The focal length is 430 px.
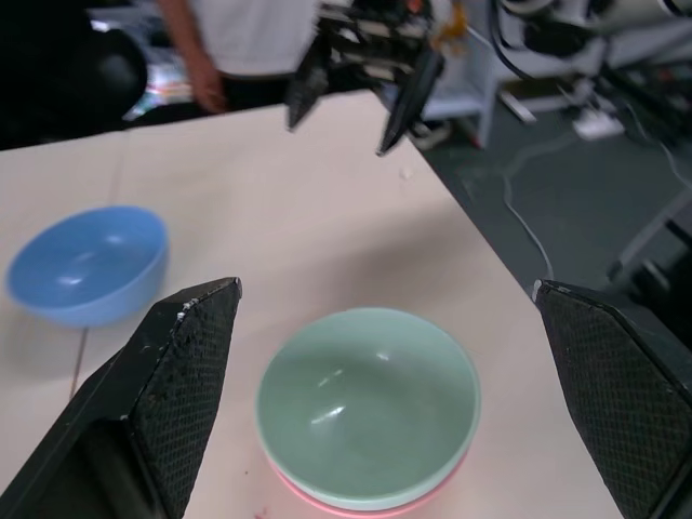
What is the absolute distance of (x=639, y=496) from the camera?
66 millimetres

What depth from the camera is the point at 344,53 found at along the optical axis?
26.9 centimetres

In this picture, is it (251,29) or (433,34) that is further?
(251,29)

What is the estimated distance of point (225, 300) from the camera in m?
0.09

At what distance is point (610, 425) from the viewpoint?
7.3cm

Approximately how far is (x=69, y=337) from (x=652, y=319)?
1.325ft

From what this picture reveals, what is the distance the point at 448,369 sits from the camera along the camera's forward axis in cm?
26.9

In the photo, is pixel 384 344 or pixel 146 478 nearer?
pixel 146 478

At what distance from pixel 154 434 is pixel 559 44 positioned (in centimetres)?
40.5

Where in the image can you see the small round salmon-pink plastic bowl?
(368, 517)

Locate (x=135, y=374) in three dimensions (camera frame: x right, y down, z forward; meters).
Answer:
(-0.030, 0.017, 0.061)

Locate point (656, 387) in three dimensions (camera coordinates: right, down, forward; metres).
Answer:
(0.047, 0.019, 0.063)

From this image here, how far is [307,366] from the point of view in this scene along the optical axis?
29.1 cm

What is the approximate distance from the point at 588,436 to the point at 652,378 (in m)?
0.02

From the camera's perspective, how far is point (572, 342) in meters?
0.09

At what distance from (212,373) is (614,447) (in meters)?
0.07

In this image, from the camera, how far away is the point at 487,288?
0.38 metres

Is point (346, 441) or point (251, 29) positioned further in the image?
point (251, 29)
